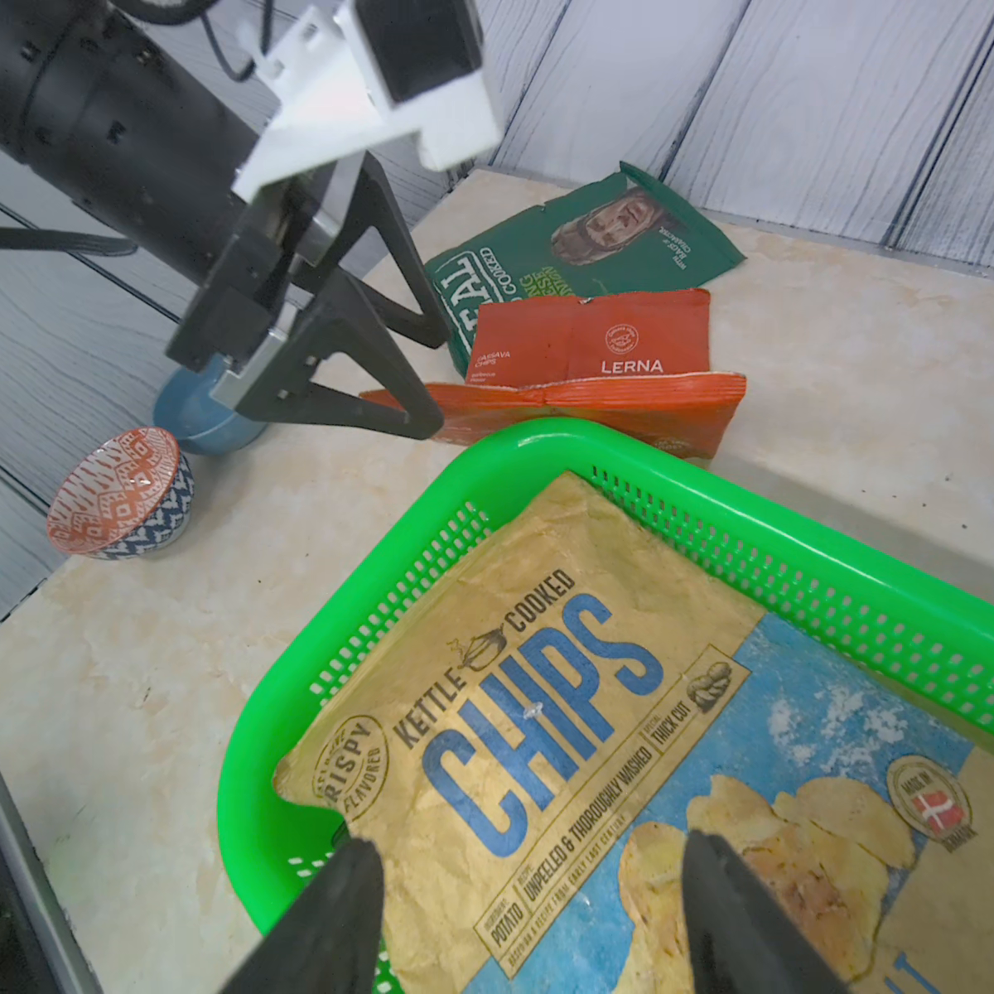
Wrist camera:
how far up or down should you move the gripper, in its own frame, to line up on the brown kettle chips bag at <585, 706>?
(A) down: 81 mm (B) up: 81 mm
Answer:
A
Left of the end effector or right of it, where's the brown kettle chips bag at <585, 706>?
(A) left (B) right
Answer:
B
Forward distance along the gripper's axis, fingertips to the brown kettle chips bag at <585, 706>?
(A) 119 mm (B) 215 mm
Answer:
A
